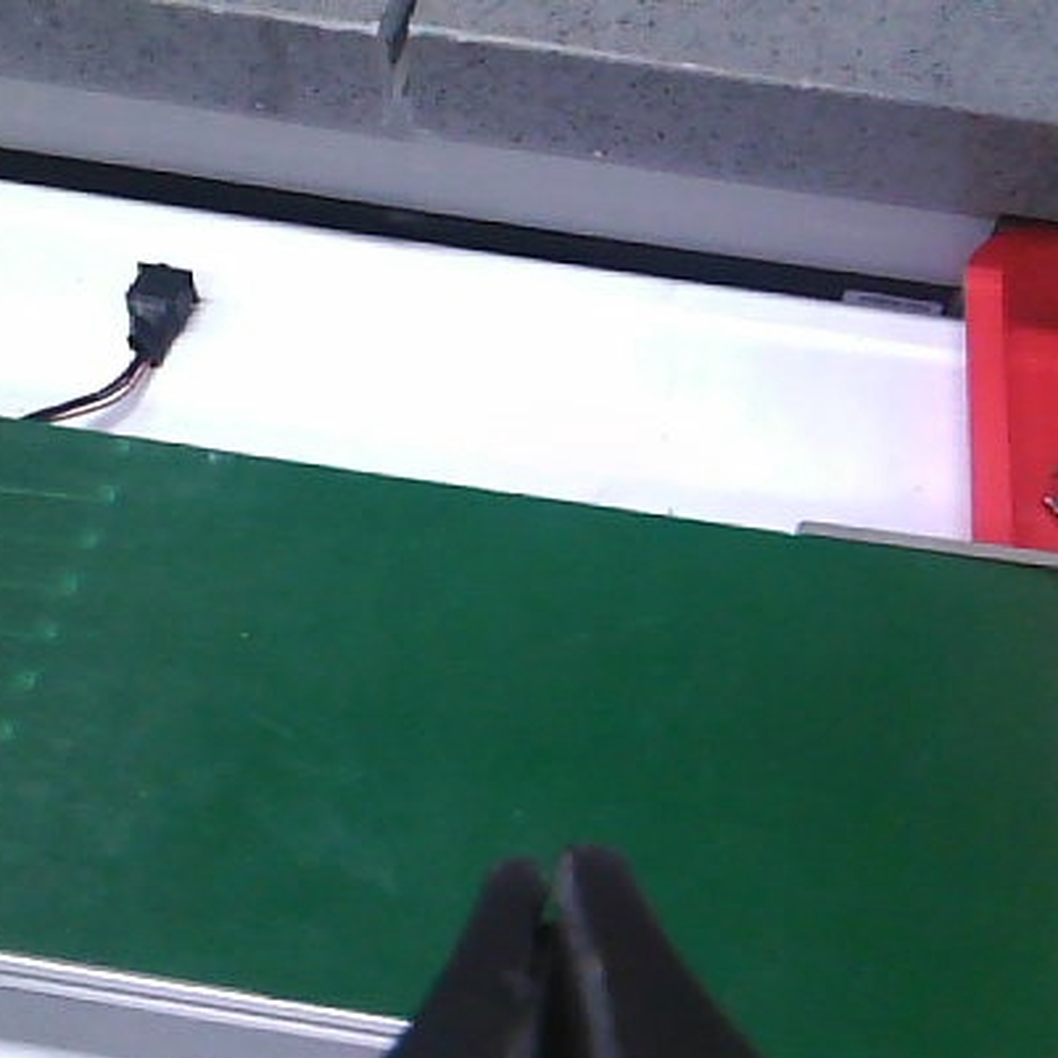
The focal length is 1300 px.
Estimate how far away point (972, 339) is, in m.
0.463
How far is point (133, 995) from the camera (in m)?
0.286
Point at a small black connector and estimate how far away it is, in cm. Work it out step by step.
Pixel: (162, 296)
Edge pixels: (138, 357), (175, 266)
Size in pixels = √((175 - 138)² + (357 - 266)²) = 98 px
Physical size ≈ 3.9 cm
Depth = focal length · physical size / size in pixels = 1300 · 3.9 / 98 = 51.7 cm
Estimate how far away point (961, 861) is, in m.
0.306
